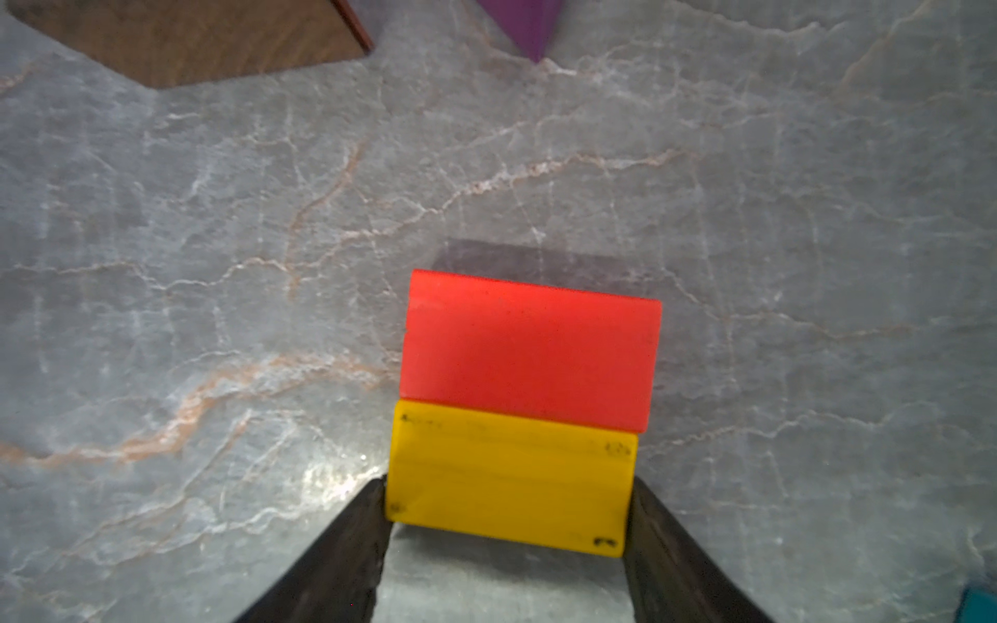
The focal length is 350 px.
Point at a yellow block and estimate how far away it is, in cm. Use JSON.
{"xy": [510, 474], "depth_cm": 8.2}
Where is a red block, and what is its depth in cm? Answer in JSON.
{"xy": [532, 349], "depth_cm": 8.0}
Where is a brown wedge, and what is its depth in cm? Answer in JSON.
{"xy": [189, 36], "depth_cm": 8.4}
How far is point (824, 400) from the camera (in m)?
0.094
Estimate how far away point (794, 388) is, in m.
0.094
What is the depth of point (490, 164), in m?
0.096
